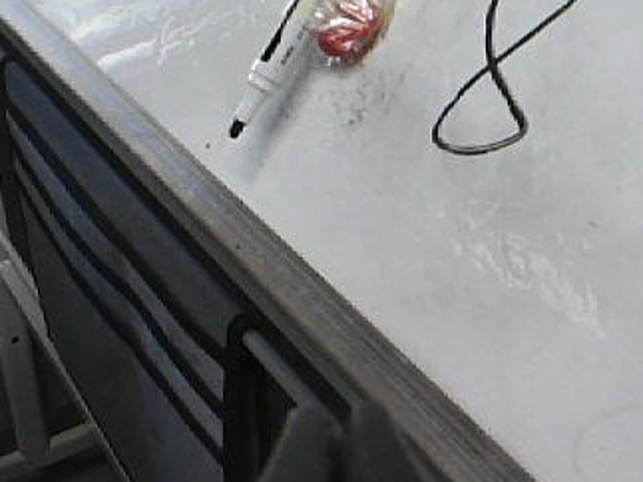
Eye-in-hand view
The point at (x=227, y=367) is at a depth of 52.2 centimetres.
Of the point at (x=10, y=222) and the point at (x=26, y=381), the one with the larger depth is the point at (x=26, y=381).
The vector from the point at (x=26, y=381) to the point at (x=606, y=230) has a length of 111.0 centimetres.
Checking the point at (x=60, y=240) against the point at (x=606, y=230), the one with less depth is the point at (x=606, y=230).
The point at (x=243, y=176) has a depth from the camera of 40.1 centimetres.
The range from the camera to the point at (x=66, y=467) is 140.9 centimetres.
